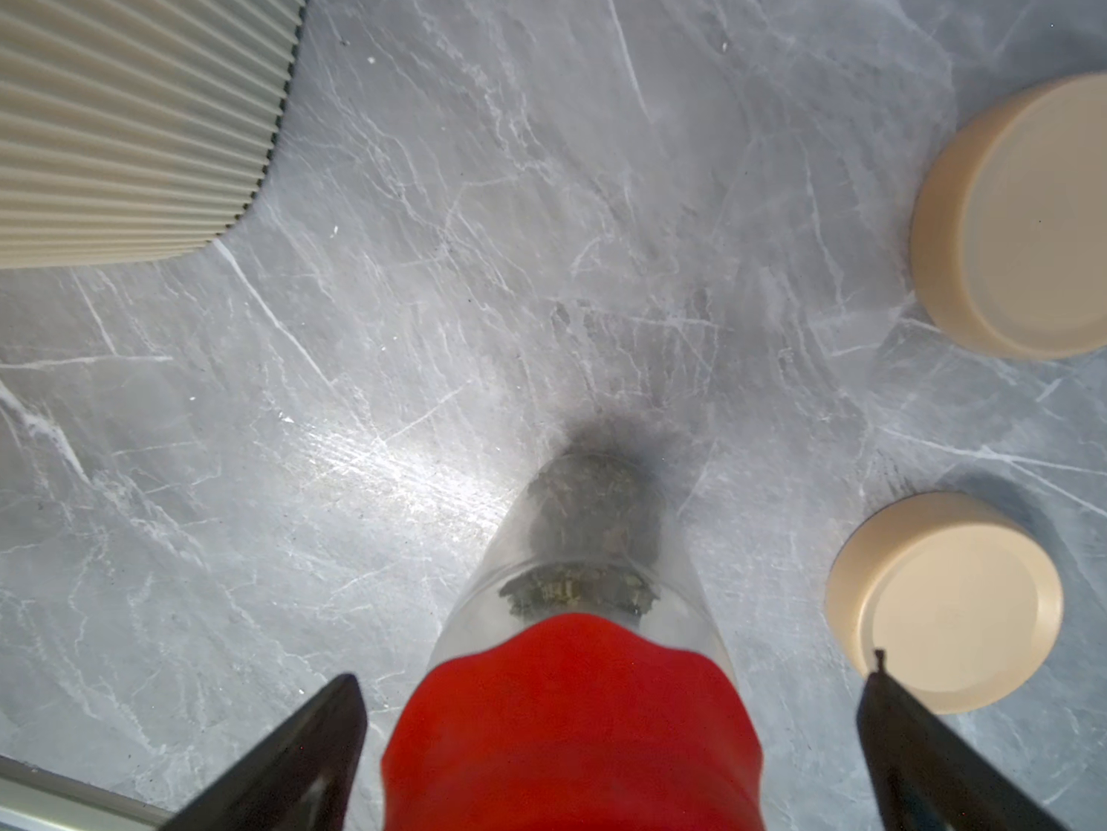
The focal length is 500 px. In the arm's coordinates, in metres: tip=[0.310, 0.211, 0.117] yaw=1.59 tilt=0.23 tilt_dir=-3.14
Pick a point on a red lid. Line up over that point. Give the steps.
Red lid: at (574, 753)
Going straight down, the gripper lands at: (613, 484)
Gap right in the picture ≈ -0.006 m
Gap up in the picture ≈ 0.015 m (measured in the arm's xy plane; from this camera angle, the point appears below the landing spot)
Picture right, in the arm's axes = (cos(yaw), sin(yaw)) = (cos(1.59), sin(1.59)) = (-0.019, 1.000)
Picture up, in the arm's axes = (-sin(yaw), cos(yaw)) = (-1.000, -0.019)
Move = gap right × picture right + gap up × picture up = -0.006 × (-0.019, 1.000) + 0.015 × (-1.000, -0.019) = (-0.015, -0.006) m
Target = tip + move = (0.310, 0.211) + (-0.015, -0.006) = (0.295, 0.205) m
Distance to move = √((-0.015)² + (-0.006)²) = 0.016 m
Lined up to begin with (within 0.02 m)? 0.016 < 0.02, so yes
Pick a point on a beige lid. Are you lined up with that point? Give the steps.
Beige lid: at (1065, 195)
Going straight down, the gripper lands at: (613, 484)
Gap right in the picture ≈ 0.141 m
Gap up in the picture ≈ 0.099 m
Picture right, in the arm's axes = (cos(yaw), sin(yaw)) = (cos(1.59), sin(1.59)) = (-0.019, 1.000)
Picture up, in the arm's axes = (-sin(yaw), cos(yaw)) = (-1.000, -0.019)
Move = gap right × picture right + gap up × picture up = 0.141 × (-0.019, 1.000) + 0.099 × (-1.000, -0.019) = (-0.102, 0.139) m
Target = tip + move = (0.310, 0.211) + (-0.102, 0.139) = (0.208, 0.350) m
Distance to move = √((-0.102)² + 0.139²) = 0.172 m
Lined up (within 0.02 m)? 0.172 ≥ 0.02, so no
